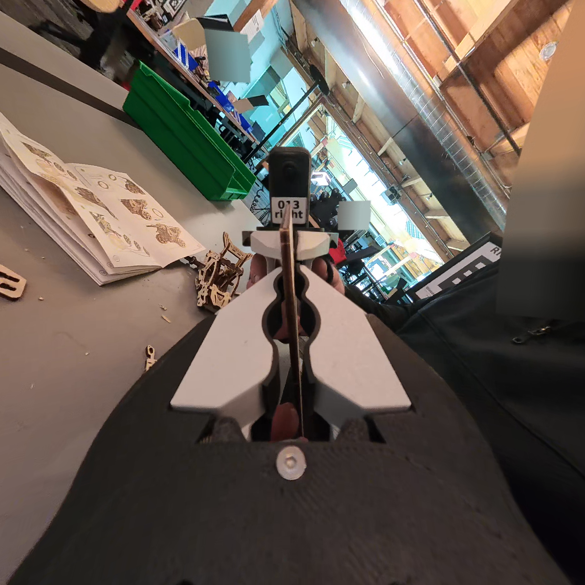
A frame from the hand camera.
What is the distance between the camera and the point at (x=162, y=230) (cm)? Number only.
34.0
What is the distance between the camera and the point at (x=137, y=436) (cm)? Number only.
5.7
What is the distance between the camera and the point at (x=252, y=11) (cm)? Number only.
345.4
What is the distance between the camera and the point at (x=59, y=158) (cm)? Number only.
29.5
